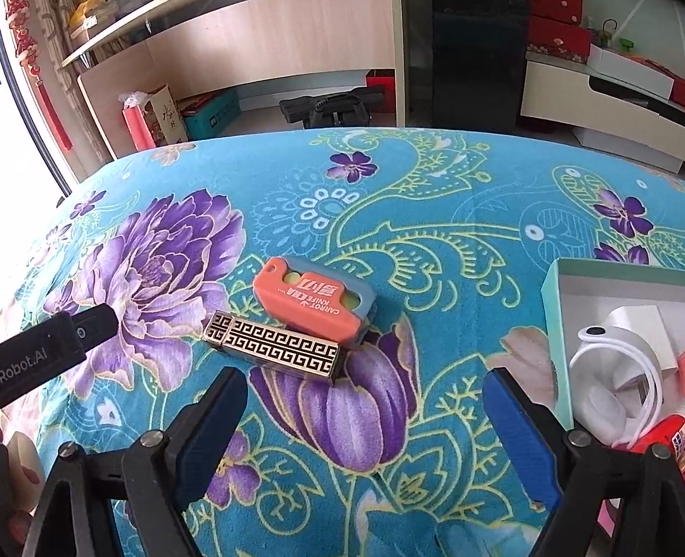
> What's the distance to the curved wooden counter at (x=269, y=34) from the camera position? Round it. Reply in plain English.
About 104 centimeters.
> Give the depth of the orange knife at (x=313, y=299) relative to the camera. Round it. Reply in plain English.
Roughly 17 centimeters from the viewpoint.
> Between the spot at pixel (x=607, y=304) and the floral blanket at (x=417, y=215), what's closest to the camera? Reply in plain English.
The closer one is the spot at pixel (x=607, y=304).
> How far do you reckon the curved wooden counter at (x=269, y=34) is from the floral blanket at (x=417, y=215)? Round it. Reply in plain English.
131 centimeters
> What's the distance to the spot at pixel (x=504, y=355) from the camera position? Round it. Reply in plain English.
The depth is 16 centimeters.
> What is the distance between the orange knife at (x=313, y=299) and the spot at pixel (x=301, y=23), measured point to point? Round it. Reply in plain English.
I'd say 131 centimeters.
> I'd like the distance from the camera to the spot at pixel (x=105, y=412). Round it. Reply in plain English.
About 16 centimeters from the camera.
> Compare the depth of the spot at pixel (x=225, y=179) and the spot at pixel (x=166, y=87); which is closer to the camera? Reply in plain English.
That's the spot at pixel (x=225, y=179).
